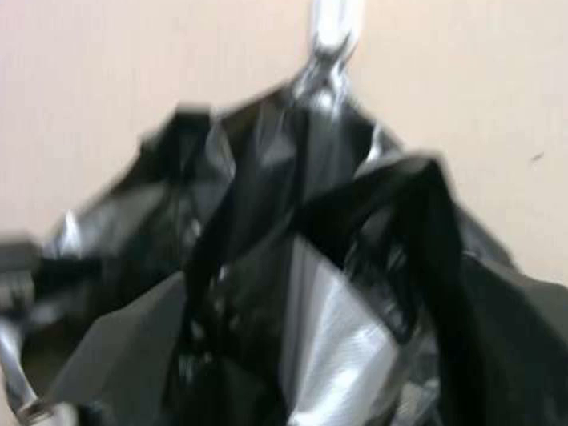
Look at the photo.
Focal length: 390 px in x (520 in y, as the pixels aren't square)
The depth at the spot at pixel <38, 165> is 0.498 m.
The camera sees the spot at pixel <564, 32> at a depth of 0.282 m.
The distance from the camera to the spot at pixel <130, 117> is 0.439 m.
Seen from the camera, the spot at pixel <422, 34> lies at a depth of 0.320 m.
From the camera, the spot at pixel <38, 2> is more distant than the spot at pixel <466, 161> by 0.208 m.
The spot at pixel <217, 3> sits 0.399 m from the camera.
The spot at pixel <466, 161> lies at a distance from the spot at pixel <130, 117> of about 0.343 m.
